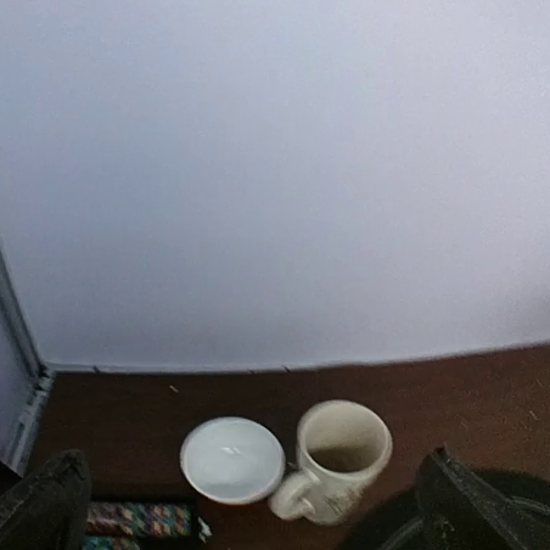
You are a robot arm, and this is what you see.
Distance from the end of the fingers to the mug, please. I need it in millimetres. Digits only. 353
